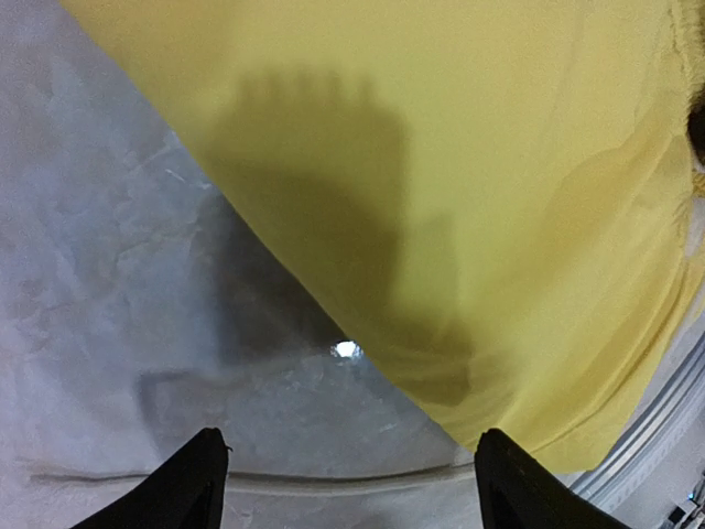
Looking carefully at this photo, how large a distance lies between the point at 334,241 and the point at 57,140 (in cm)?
9.3

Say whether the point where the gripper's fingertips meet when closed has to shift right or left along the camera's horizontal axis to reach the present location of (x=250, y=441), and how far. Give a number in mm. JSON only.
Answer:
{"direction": "left", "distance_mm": 38}

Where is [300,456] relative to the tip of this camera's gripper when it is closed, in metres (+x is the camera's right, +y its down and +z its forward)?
(-0.020, 0.026, 0.042)

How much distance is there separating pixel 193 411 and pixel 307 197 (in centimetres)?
8.6

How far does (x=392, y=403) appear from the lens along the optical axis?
0.456ft

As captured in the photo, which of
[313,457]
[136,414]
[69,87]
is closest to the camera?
[69,87]

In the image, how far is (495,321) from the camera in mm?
118

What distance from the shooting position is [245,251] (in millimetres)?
111

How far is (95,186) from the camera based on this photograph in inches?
3.70

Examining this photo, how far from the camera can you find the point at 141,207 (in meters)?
0.100

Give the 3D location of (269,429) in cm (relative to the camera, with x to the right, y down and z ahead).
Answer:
(-3.0, 6.4, 12.8)

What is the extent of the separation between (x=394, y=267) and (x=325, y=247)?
2.1 cm

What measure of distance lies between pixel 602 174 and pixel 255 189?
0.393 ft

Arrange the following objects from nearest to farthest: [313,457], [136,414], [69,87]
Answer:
[69,87]
[136,414]
[313,457]

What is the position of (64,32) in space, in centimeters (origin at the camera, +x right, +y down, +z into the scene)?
(-8.9, -7.0, 7.8)

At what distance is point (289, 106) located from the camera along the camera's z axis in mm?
95

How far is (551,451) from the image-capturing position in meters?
0.141

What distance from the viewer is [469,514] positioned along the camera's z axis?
17.7 cm

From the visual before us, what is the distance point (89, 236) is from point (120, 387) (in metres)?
0.054

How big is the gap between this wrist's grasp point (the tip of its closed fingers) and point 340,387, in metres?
0.039

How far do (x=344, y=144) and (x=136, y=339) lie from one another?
90mm

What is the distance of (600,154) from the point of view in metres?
0.113

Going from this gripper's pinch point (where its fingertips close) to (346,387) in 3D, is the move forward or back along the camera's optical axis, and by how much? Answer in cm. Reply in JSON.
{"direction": "forward", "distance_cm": 3.9}

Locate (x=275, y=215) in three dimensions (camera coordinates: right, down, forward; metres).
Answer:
(-0.021, -0.012, 0.105)

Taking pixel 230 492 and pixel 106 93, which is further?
pixel 230 492

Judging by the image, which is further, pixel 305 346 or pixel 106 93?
pixel 305 346

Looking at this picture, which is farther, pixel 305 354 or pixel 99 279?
pixel 305 354
